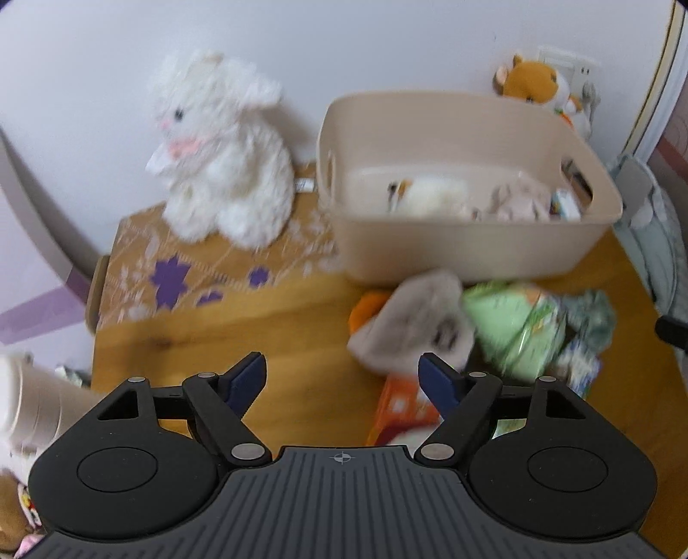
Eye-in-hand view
At what distance from the camera does the spot at pixel 201,458 appear? (Unit: metres) Return JSON.
Answer: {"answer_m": 0.056}
At what distance from the camera does the spot at pixel 465,479 appear? (Unit: metres) Return JSON.
Answer: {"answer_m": 0.053}
At what distance from the camera does the spot at pixel 136,427 appear? (Unit: metres) Return JSON.
Answer: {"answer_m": 0.061}
At what distance from the camera does the spot at pixel 521,261 appear? (Unit: metres) Return JSON.
Answer: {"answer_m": 0.238}
At what distance from the camera does the spot at pixel 522,406 appear? (Unit: metres) Return JSON.
Answer: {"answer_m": 0.084}
At what distance from the camera does the spot at pixel 201,498 appear? (Unit: metres) Return JSON.
Answer: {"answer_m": 0.044}
Measure the spot at pixel 136,427 to the spot at pixel 201,458, straight line. (Unit: metres) Return JSON.
Answer: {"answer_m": 0.022}
